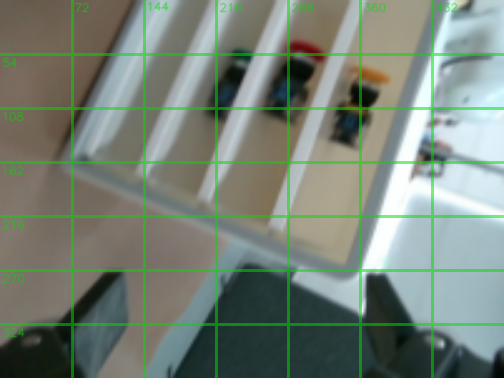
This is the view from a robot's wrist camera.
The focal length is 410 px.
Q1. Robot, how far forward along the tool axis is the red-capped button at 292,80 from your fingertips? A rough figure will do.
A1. around 24 centimeters

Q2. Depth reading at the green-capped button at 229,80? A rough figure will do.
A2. around 43 centimeters

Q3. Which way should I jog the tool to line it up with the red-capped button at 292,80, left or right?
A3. right

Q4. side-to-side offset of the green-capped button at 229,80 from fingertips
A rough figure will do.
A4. left by 3 centimeters

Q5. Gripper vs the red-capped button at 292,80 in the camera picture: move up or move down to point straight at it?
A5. up

